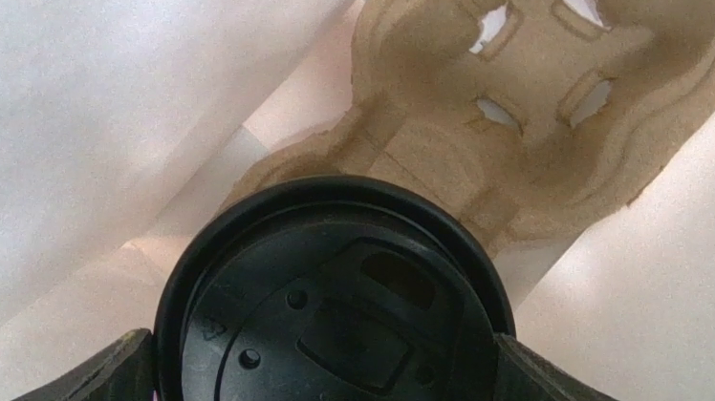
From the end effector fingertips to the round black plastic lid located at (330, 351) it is 1 cm.
